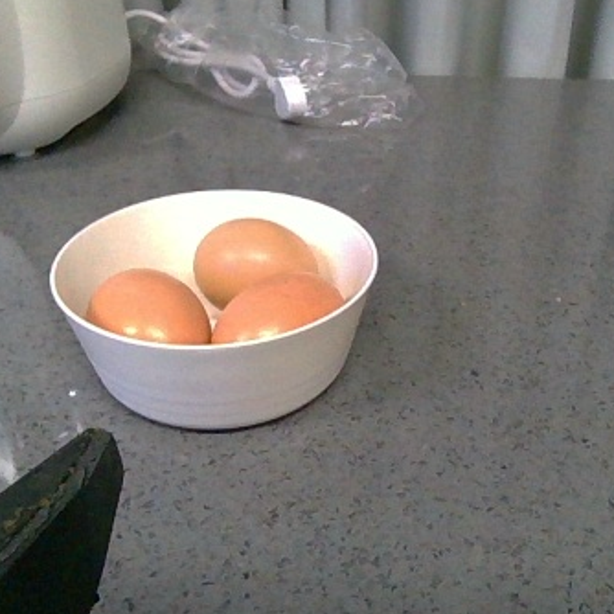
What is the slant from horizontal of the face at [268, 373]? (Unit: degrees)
75
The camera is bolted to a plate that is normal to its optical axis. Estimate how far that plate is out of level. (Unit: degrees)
58
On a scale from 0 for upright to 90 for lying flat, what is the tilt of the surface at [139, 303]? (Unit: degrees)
77
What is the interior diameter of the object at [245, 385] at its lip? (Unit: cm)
11
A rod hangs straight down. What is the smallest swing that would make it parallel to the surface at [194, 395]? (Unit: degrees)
16
